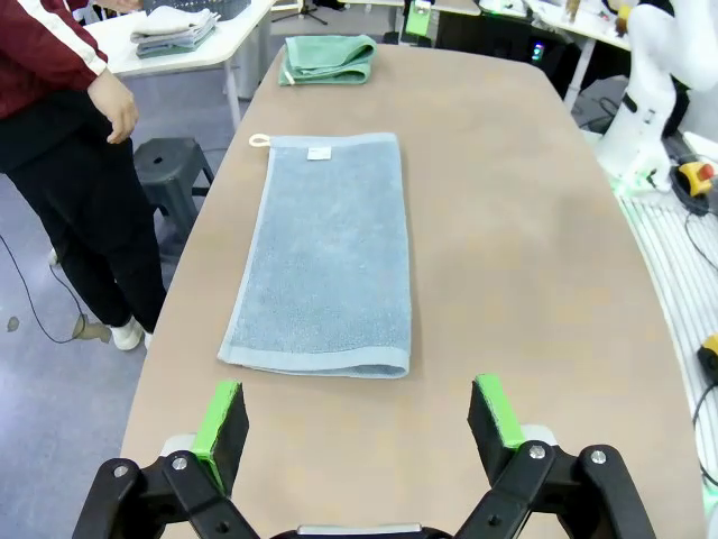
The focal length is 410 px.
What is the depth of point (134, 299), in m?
1.02
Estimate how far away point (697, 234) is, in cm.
70.6
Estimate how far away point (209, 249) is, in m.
0.45
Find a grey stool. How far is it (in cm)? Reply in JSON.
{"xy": [168, 163], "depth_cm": 126.6}
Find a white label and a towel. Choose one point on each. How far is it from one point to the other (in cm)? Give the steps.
White label: pixel (318, 154), depth ≈ 55.5 cm
Towel: pixel (322, 308), depth ≈ 40.6 cm
Difference in the image plane ≈ 20.4 cm
Depth difference = 55.5 − 40.6 = 14.9 cm
Straight-line distance = √(difference in the image plane² + depth difference²) = √(20.4² + 14.9²) = 25.3 cm
